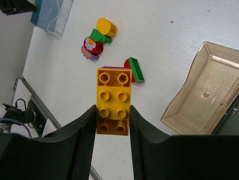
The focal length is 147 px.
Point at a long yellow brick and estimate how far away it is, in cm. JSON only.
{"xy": [113, 99], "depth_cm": 13.3}
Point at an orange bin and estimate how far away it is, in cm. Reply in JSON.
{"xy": [203, 94], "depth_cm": 29.6}
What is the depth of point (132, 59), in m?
0.365
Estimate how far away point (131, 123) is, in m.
0.116
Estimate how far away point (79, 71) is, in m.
0.536
